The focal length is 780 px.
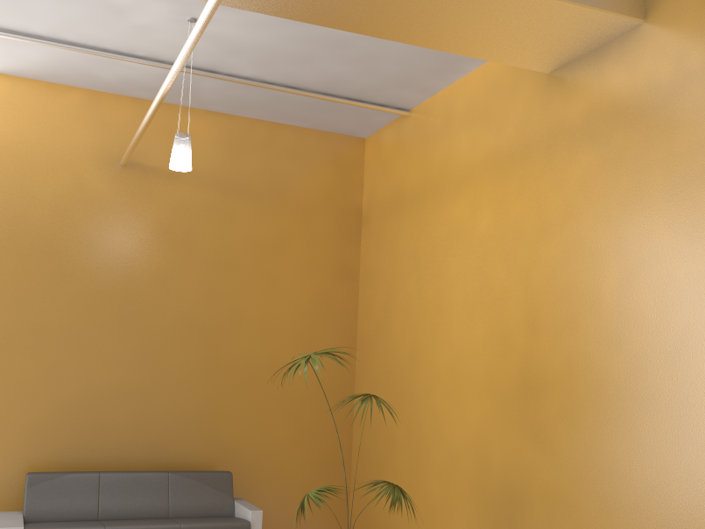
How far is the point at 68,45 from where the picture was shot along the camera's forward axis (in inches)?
265

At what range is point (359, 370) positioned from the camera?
8.59 m

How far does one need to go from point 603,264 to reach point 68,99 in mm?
5465

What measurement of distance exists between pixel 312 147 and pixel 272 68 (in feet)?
5.72

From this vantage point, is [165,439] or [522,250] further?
[165,439]

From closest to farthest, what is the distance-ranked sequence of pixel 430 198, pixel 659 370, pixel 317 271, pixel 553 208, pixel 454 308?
pixel 659 370
pixel 553 208
pixel 454 308
pixel 430 198
pixel 317 271

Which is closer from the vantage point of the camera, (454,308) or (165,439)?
(454,308)

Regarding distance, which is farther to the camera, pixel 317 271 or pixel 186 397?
pixel 317 271

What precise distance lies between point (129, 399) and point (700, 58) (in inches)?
230

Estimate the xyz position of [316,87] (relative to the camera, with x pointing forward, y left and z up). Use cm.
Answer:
(754, 35, 172)

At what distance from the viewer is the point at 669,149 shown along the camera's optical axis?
4.74m

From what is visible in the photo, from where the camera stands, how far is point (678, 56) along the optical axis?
4748 mm

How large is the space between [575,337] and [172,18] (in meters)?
3.95

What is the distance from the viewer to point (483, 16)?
16.4 feet

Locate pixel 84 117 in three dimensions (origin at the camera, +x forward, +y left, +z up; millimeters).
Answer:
(7815, 2697, 1476)

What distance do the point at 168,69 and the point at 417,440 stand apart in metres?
4.17

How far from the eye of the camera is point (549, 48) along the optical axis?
18.0 feet

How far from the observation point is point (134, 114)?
8.02m

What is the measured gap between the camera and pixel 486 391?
628cm

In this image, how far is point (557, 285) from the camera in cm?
559

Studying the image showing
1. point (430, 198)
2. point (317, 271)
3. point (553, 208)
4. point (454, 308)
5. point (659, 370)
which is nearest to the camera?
point (659, 370)

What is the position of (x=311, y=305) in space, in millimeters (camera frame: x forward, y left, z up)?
(8562, 454, -449)

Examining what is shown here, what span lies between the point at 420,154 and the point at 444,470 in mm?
3059
